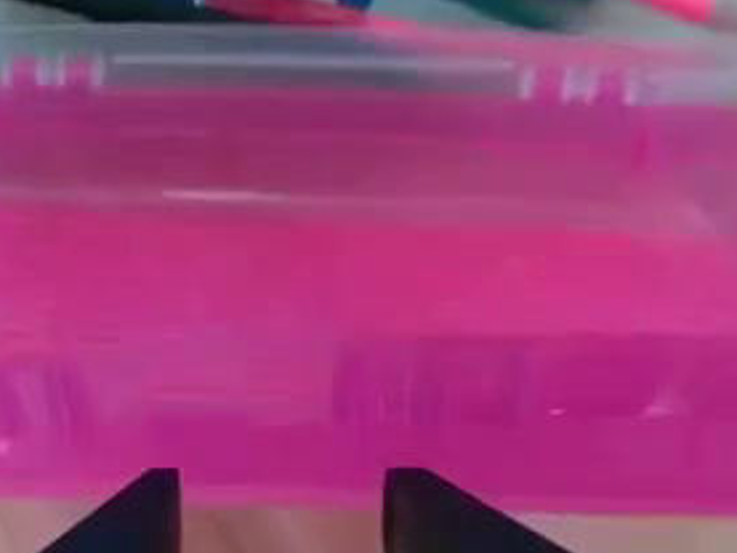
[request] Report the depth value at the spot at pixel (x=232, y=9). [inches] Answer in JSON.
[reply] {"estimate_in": 9.0}
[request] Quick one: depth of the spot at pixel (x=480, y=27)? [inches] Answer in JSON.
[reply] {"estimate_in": 9.7}
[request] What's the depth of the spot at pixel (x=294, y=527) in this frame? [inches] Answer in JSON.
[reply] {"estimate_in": 7.7}
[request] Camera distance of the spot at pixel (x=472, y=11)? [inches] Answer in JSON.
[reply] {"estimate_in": 9.7}
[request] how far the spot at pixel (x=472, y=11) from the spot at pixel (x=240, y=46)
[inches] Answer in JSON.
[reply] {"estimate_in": 2.5}
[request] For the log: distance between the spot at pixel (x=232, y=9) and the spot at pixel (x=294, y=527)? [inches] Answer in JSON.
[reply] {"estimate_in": 5.2}
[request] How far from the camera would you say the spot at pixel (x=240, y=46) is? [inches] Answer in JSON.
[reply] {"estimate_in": 8.8}
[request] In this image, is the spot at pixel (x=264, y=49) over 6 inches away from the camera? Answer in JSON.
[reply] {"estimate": true}
